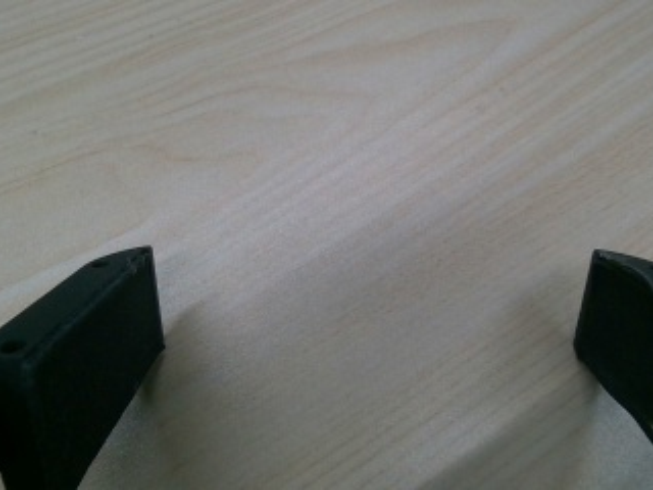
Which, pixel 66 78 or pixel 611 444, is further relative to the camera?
pixel 66 78

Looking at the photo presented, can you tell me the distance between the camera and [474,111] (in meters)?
0.129

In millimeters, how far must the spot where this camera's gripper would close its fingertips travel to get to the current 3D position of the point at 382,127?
44

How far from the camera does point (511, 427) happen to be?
0.093m

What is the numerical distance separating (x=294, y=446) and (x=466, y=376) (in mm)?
40

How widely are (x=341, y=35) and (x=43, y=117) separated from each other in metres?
0.095

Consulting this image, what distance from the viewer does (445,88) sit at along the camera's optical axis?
13.3 cm

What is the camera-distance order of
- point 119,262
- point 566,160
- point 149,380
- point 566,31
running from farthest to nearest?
point 566,31, point 566,160, point 149,380, point 119,262

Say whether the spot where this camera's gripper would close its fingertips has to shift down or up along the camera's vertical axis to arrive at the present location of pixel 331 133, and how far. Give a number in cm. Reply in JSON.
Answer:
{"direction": "up", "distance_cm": 3.9}

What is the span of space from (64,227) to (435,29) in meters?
0.127

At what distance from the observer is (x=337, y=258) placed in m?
0.110

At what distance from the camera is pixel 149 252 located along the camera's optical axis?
0.277ft

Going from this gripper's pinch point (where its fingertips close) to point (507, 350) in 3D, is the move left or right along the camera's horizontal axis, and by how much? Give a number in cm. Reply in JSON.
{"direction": "right", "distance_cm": 3.1}

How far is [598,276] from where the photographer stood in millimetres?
81

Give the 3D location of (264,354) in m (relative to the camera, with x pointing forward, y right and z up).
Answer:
(0.100, -0.014, -0.025)

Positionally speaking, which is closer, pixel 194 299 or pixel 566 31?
pixel 194 299

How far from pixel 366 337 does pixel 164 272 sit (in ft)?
0.171

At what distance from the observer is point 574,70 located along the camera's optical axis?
135 mm

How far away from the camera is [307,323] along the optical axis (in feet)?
0.338

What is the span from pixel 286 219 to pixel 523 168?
66 millimetres

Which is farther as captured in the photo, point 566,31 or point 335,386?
point 566,31

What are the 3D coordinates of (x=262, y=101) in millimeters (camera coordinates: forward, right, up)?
(132, -19, 43)

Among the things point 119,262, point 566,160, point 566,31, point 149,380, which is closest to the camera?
point 119,262

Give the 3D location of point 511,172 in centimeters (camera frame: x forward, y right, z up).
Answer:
(12.0, 5.0, 2.0)

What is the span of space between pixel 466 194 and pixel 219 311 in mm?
70

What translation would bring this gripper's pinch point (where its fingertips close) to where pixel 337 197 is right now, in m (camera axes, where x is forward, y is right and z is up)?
(0.004, -0.007, 0.020)

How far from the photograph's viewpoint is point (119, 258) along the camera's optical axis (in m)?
0.080
